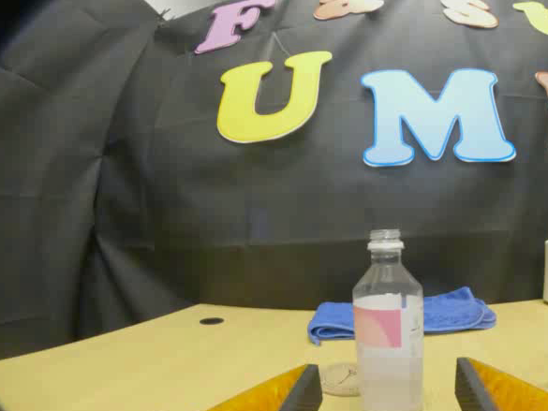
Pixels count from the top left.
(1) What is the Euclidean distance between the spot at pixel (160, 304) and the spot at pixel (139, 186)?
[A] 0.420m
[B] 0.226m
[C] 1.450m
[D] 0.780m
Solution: [A] 0.420m
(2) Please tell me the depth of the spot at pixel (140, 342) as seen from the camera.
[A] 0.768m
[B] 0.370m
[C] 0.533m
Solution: [C] 0.533m
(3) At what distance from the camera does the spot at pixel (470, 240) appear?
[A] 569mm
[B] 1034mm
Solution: [A] 569mm
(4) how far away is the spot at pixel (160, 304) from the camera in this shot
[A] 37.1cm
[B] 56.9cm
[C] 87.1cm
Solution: [C] 87.1cm
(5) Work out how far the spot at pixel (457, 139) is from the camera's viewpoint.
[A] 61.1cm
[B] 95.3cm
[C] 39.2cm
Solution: [A] 61.1cm
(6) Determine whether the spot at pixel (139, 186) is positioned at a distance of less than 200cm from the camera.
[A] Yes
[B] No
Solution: [A] Yes
